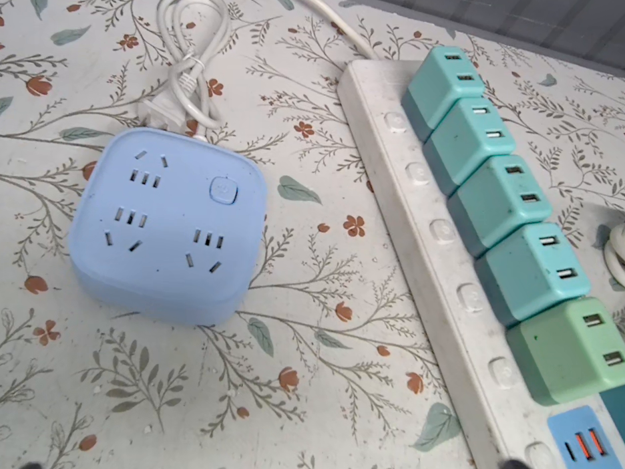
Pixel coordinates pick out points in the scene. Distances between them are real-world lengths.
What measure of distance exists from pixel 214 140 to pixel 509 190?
0.616ft

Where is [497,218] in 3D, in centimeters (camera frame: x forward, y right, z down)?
(27.0, 10.5, -0.9)

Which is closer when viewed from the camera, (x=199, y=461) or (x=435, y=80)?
(x=199, y=461)

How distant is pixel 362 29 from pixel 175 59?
181 millimetres

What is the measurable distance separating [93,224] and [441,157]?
0.718 ft

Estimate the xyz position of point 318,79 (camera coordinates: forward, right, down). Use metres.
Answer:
(0.371, 0.003, -0.119)

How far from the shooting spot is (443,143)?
30.4 cm

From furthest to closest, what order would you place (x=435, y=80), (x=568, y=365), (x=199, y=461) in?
(x=435, y=80) > (x=568, y=365) > (x=199, y=461)

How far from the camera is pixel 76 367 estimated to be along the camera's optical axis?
0.218 metres

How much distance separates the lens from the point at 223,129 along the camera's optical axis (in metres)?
0.317

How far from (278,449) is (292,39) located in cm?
30.1

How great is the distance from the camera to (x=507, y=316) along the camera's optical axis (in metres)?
0.269

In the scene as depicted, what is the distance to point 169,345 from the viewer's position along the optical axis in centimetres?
23.7

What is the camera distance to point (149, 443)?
8.41 inches

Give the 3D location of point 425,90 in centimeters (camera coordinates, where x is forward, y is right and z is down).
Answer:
(31.3, 7.5, -9.1)

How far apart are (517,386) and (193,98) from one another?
26.3 cm

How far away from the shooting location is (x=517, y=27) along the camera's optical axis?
51.9cm

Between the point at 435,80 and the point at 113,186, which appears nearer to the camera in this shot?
the point at 113,186

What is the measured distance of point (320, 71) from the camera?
37.6 centimetres

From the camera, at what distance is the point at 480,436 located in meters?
0.255

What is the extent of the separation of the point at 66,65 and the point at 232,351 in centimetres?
21.9

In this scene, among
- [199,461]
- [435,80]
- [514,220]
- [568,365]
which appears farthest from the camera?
[435,80]
